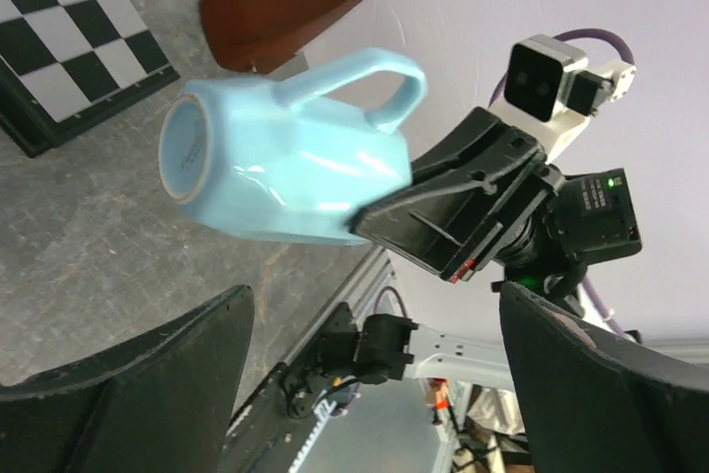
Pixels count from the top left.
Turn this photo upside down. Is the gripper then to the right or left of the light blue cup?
left

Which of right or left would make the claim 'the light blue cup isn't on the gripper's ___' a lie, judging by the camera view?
left

